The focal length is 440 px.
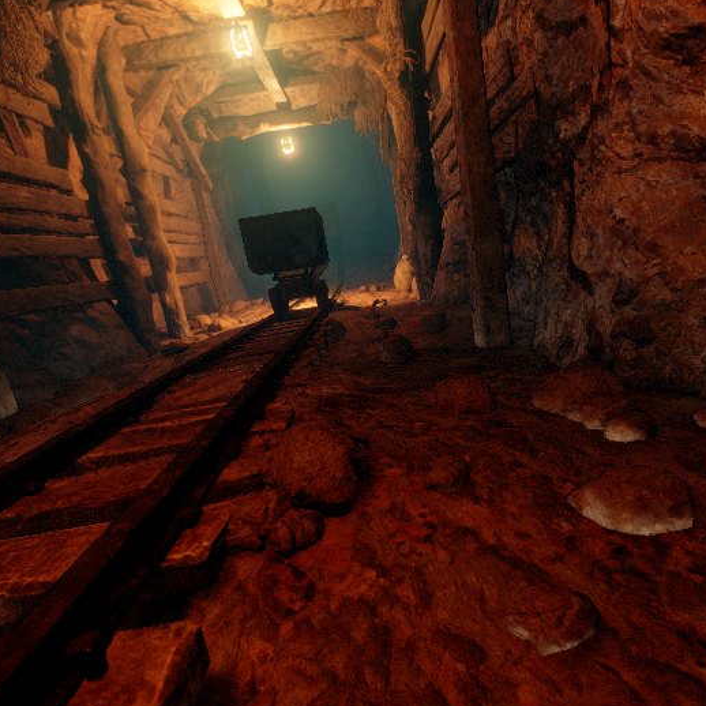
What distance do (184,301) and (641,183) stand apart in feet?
30.9

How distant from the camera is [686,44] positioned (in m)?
1.68

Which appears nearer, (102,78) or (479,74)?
(479,74)

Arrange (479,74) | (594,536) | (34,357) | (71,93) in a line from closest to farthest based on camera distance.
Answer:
(594,536) → (479,74) → (34,357) → (71,93)

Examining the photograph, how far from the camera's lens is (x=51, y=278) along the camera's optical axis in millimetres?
5333

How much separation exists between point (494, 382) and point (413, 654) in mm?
1882

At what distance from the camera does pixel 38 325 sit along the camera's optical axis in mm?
5214

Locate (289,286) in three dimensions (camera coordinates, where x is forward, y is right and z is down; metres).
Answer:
(6.36, -0.89, -0.95)

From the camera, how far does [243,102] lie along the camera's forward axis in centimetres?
994

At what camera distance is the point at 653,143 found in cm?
202

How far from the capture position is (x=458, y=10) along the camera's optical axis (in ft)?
9.71

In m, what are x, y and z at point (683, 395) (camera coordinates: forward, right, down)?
(1.93, 1.55, 0.20)

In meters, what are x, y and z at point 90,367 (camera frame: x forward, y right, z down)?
(5.48, -3.13, 0.17)

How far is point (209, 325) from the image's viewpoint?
7877 millimetres

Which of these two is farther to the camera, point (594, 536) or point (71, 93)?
point (71, 93)

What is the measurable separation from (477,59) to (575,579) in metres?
3.29

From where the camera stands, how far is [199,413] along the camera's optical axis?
226cm

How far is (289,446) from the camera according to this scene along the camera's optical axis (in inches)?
56.0

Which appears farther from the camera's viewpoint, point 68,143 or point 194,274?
point 194,274

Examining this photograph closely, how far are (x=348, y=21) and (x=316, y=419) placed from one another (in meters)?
6.99

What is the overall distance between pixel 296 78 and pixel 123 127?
11.5 ft

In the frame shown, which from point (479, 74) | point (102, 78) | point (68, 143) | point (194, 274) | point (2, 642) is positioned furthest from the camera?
point (194, 274)

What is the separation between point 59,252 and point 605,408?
18.6 ft
